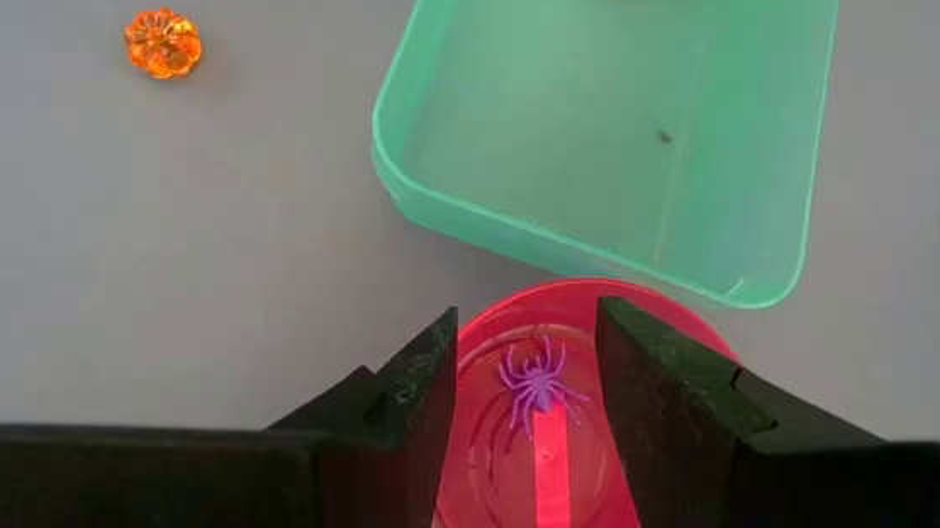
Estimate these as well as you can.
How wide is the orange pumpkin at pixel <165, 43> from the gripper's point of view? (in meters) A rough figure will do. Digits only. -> 0.02
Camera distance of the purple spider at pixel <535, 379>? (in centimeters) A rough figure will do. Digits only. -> 19
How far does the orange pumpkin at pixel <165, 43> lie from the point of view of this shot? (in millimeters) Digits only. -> 188
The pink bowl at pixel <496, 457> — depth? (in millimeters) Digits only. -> 190
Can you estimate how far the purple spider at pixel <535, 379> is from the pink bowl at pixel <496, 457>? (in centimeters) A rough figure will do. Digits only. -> 3
